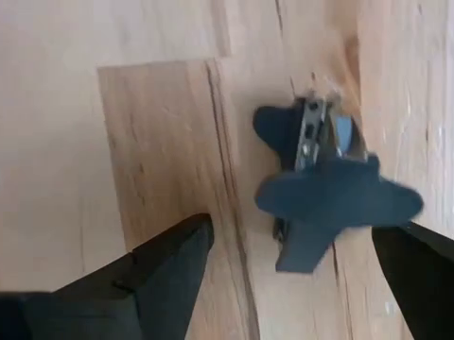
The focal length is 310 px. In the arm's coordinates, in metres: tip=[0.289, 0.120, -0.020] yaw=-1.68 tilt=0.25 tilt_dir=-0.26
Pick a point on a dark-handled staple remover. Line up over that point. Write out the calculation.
Dark-handled staple remover: at (332, 189)
Where the gripper would land: (296, 221)
Offset right in the image ≈ 0.002 m
Offset up in the image ≈ 0.018 m
Image right, in the arm's axes = (cos(yaw), sin(yaw)) = (cos(-1.68), sin(-1.68)) = (-0.109, -0.994)
Image up, in the arm's axes = (-sin(yaw), cos(yaw)) = (0.994, -0.109)
Move = offset right * image right + offset up * image up = 0.002 * (-0.109, -0.994) + 0.018 * (0.994, -0.109) = (0.018, -0.004) m
Target = tip + move = (0.289, 0.120) + (0.018, -0.004) = (0.307, 0.116) m
Distance to move = sqrt(0.018^2 + (-0.004)^2) = 0.018 m
Lined up before moving (within 0.02 m)? 0.018 < 0.02, so yes
